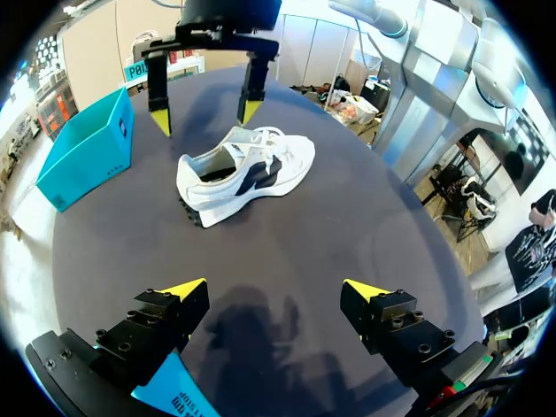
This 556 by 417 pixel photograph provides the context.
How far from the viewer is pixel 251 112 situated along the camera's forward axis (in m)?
0.200

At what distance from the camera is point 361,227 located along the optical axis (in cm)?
34.7

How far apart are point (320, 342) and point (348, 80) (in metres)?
3.304

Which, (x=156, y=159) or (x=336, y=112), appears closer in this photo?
(x=156, y=159)

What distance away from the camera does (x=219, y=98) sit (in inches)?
22.66

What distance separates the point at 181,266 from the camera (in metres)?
0.266

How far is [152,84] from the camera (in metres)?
0.122

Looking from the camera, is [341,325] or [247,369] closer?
[247,369]

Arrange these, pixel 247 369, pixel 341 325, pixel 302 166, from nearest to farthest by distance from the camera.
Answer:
pixel 247 369, pixel 341 325, pixel 302 166

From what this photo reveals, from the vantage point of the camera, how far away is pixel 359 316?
0.081m

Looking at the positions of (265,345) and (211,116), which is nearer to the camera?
(265,345)

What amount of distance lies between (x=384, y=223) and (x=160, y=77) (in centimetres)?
45.1

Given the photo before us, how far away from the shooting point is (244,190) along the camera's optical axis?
0.985ft

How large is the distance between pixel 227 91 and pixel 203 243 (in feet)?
2.033

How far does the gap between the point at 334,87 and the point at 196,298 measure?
2.831 meters

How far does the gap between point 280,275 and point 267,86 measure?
74.1 centimetres

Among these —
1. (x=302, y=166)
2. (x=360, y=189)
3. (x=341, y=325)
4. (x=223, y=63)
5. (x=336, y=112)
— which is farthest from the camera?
(x=336, y=112)

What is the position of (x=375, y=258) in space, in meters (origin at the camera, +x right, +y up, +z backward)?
(0.187, -0.094, -0.314)

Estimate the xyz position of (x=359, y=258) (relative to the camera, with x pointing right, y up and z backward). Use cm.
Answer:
(15.0, -9.0, -31.2)

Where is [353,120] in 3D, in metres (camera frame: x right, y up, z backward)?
(0.963, 1.118, -2.060)

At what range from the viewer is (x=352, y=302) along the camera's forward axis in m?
0.091

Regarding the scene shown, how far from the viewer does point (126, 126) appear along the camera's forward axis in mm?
380

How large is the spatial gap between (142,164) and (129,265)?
261 millimetres
